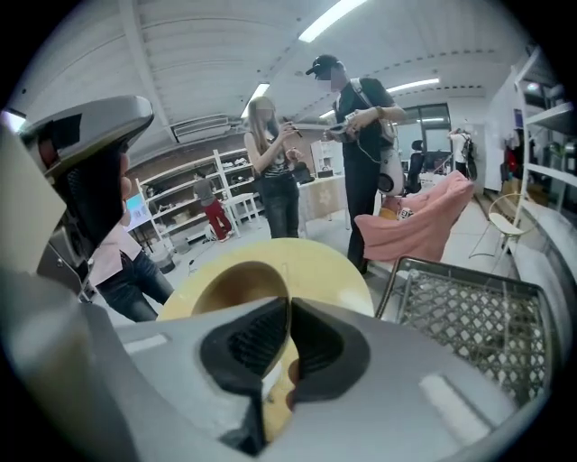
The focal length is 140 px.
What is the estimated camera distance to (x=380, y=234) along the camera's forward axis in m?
0.749

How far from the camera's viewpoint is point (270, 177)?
94.3 centimetres

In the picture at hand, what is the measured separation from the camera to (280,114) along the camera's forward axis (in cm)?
336.9

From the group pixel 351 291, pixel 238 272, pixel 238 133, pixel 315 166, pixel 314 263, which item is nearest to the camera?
pixel 238 272

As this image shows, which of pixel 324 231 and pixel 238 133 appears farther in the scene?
pixel 238 133

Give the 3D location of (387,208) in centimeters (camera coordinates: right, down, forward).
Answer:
(82.3, -17.5, 101.2)

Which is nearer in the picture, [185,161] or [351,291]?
[351,291]

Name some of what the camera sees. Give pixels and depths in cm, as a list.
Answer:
- darker tan hollow [231, 289]: 13.8 cm
- round pale-yellow wooden table [316, 262]: 39.3 cm

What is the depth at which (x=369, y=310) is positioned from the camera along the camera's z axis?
21.9 cm

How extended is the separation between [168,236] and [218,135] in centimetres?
290.3

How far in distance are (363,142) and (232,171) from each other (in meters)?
3.345

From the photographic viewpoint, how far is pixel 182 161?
2.648 metres

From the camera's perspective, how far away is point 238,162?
3124 millimetres

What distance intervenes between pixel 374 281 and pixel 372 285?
0.170 ft

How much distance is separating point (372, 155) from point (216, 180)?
3428 millimetres

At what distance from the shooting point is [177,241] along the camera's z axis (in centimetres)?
246.2

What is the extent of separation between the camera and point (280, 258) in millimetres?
447

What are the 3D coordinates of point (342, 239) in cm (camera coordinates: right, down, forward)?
(67.8, 13.9, 173.7)
